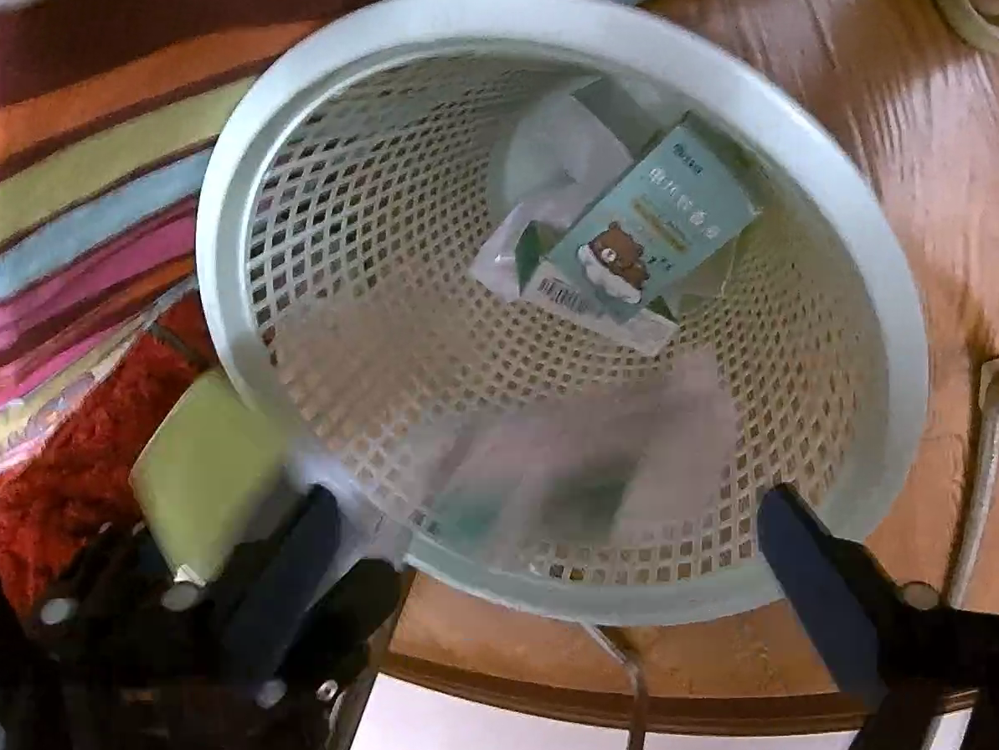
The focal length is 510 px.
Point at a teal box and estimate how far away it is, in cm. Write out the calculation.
Location: (683, 200)
Endpoints: (618, 180), (699, 263)
Size in the image = sqrt((699 - 618)**2 + (263 - 180)**2) = 116 px
True size ~ 4.7 cm
Distance from the camera = focal length * true size / size in the image = 510 * 4.7 / 116 = 20.7 cm
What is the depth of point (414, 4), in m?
0.086
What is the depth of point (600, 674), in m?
0.775
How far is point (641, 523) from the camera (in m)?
0.229
